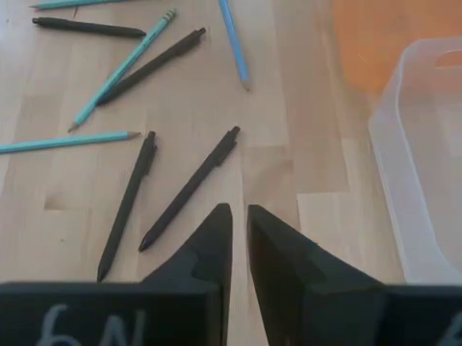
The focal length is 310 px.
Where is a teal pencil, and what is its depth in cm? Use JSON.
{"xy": [119, 135], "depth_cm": 31.1}
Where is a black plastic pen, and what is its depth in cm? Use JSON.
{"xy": [188, 43], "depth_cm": 34.7}
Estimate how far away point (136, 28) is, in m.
0.37
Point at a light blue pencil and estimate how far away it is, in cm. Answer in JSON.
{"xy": [85, 113], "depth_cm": 32.4}
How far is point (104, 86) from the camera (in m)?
0.34
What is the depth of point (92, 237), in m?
0.28
